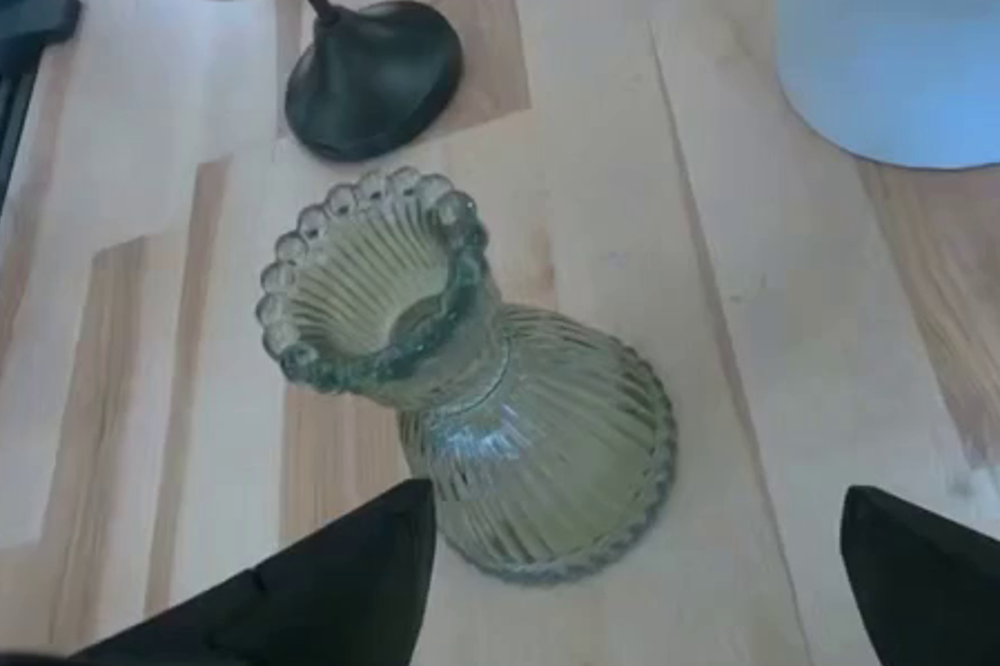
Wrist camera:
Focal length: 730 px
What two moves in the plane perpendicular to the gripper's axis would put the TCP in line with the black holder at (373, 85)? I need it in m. 0.079 left / 0.066 up
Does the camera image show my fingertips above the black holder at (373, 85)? no
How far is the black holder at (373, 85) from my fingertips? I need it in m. 0.198
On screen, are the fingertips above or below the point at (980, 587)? above
